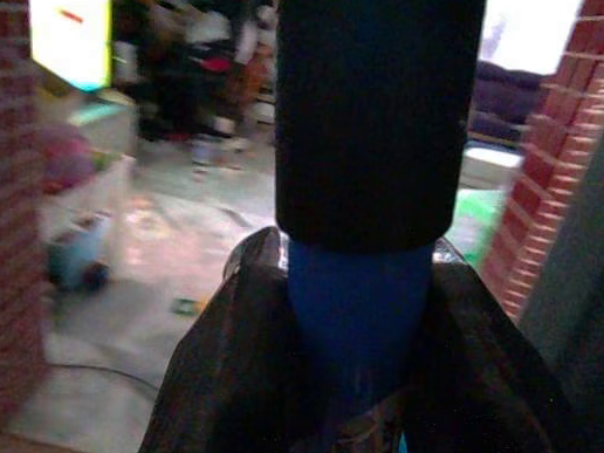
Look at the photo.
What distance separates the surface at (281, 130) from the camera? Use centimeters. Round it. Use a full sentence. The surface at (281, 130) lies at roughly 6 centimeters from the camera.
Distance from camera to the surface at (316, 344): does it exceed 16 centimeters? No.
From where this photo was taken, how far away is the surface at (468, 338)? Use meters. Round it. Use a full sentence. The z-distance from the camera to the surface at (468, 338) is 0.06 meters.
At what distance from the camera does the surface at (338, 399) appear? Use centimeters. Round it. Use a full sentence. From where the picture was taken, the surface at (338, 399) is about 7 centimeters away.
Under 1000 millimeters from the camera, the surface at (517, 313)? Yes.
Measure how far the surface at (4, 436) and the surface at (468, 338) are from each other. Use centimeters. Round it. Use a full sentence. The 3D distance between the surface at (4, 436) and the surface at (468, 338) comes to 112 centimeters.
